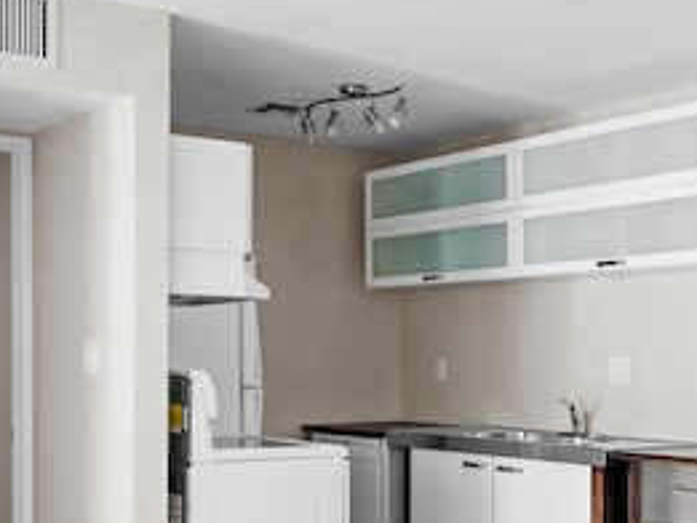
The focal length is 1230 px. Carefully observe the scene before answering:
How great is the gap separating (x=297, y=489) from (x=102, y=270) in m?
1.03

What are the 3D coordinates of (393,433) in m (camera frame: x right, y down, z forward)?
(0.21, 0.80, 5.63)

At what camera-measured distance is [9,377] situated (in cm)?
495

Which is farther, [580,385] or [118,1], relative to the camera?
[580,385]

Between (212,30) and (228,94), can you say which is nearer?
(212,30)

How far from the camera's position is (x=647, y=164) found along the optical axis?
4.83 metres

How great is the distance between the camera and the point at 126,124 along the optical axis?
4.08 m

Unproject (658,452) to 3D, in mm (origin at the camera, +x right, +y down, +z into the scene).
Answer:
(1139, 701, 4433)

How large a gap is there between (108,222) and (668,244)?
2.11 meters

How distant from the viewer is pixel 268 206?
629cm

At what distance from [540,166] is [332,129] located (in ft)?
3.54

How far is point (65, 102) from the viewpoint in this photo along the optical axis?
416cm

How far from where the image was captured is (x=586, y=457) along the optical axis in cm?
468

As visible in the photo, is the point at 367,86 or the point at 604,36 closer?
the point at 604,36

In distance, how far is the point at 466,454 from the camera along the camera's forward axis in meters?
5.30

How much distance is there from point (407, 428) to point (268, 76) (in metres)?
1.86

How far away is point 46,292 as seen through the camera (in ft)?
15.3

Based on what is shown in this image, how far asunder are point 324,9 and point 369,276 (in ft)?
8.04

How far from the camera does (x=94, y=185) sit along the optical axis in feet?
14.2

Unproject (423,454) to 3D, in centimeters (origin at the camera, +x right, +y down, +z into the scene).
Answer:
(34, 89, 555)

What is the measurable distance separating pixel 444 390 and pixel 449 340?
0.27 m
